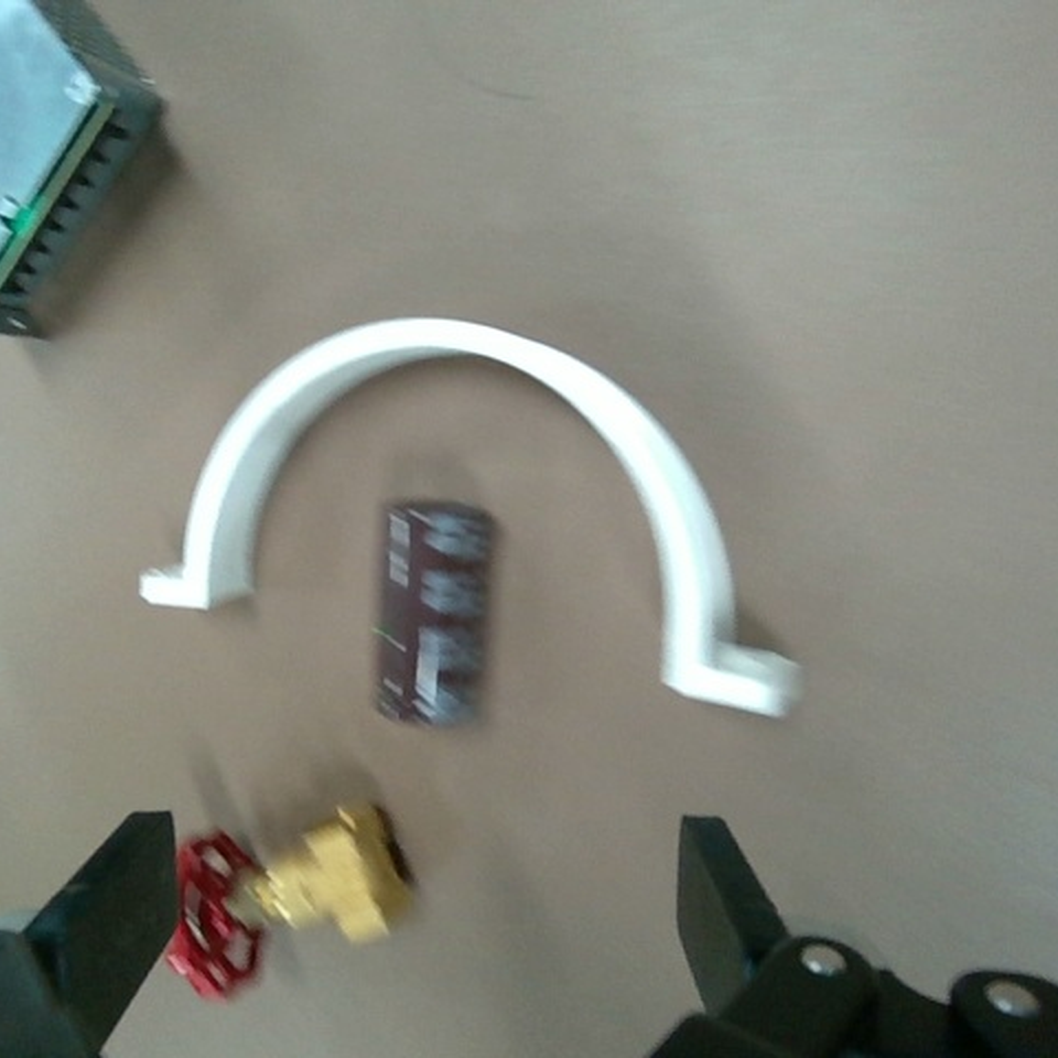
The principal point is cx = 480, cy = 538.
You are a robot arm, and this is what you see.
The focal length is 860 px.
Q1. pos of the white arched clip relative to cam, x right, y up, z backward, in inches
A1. (-0.2, 2.1, -9.0)

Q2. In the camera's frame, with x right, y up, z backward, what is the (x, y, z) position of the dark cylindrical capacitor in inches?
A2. (-0.5, -0.8, -9.4)

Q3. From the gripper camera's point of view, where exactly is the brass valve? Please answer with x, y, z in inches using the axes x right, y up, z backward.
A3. (-2.3, -4.3, -10.5)

